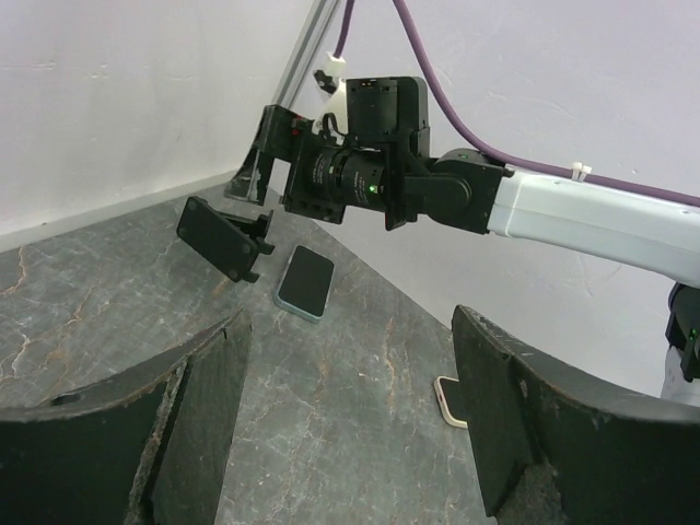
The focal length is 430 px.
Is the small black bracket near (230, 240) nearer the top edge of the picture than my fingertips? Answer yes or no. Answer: Yes
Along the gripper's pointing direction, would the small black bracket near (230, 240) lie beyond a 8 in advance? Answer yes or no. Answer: Yes
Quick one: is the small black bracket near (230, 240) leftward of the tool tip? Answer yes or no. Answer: Yes
